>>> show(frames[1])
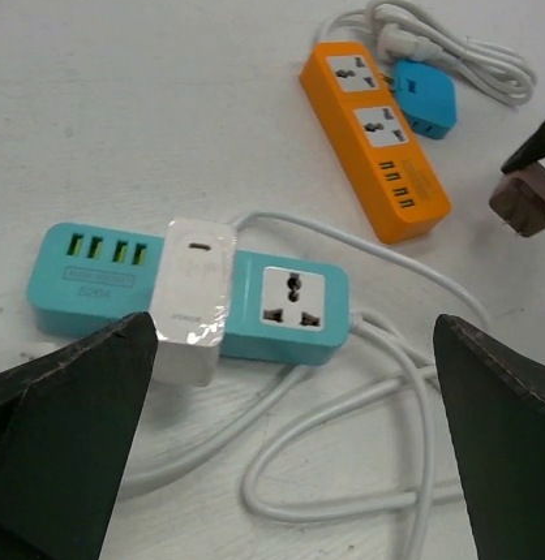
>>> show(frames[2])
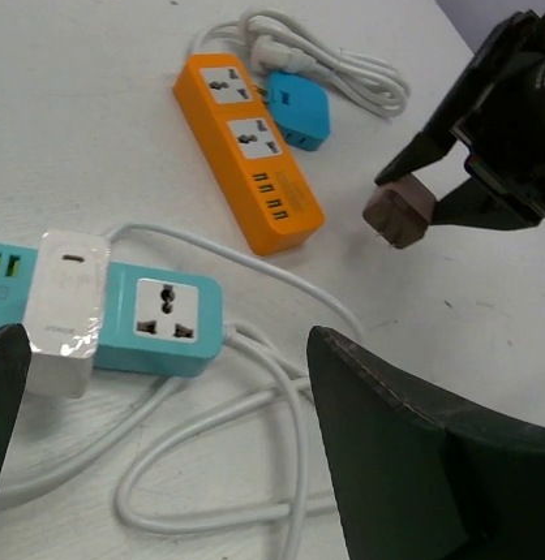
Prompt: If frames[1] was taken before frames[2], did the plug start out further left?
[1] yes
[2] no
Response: [2]

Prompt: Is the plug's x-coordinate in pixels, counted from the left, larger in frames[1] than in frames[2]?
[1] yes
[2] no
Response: [1]

